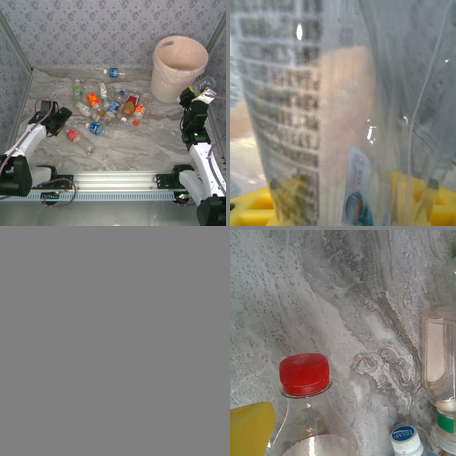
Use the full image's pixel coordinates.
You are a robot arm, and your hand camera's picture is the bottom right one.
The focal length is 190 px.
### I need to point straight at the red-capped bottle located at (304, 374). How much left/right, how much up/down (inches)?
Left: 1.3 in / up: 0.4 in

